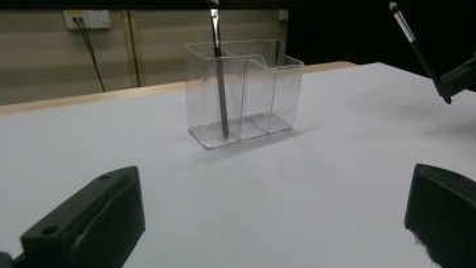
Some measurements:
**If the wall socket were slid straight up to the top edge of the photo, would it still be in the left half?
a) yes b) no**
a

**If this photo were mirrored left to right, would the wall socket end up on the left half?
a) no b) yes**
a

